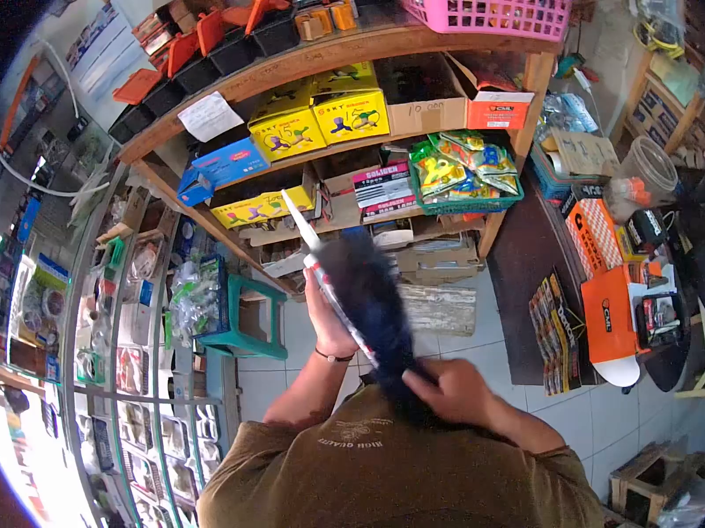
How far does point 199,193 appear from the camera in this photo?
25.77 inches

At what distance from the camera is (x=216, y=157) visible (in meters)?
0.567

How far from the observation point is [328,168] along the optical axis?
82.7cm

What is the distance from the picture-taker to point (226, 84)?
1.225ft

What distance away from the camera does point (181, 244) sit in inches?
50.64

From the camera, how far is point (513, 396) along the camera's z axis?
1.095 metres

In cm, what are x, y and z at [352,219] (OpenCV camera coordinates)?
(-0.2, -13.7, 83.3)

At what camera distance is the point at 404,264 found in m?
1.191

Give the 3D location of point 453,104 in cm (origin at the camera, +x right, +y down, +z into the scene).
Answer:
(21.7, -35.6, 49.4)

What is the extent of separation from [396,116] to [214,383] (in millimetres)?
1426

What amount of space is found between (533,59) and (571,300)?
60.4 cm

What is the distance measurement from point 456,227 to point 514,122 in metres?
0.567

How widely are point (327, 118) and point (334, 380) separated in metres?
0.521

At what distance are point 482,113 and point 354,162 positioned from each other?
0.485m

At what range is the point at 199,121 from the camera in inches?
16.99

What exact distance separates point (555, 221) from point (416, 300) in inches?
26.43

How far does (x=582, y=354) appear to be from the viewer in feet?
1.513

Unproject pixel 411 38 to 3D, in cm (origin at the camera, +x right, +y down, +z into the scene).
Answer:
(9.1, -38.2, 32.8)
